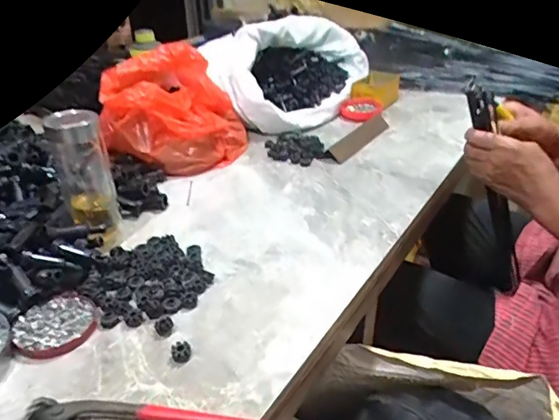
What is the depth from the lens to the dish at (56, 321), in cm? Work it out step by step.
Edge pixels: (13, 347), (98, 307)
True span across the line of sight: about 9.9 cm
Span in pixels = sqrt((98 - 13)^2 + (347 - 307)^2) = 94 px
Focal length: about 470 px
Distance = focal length * true span / span in pixels = 470 * 9.9 / 94 = 49.5 cm
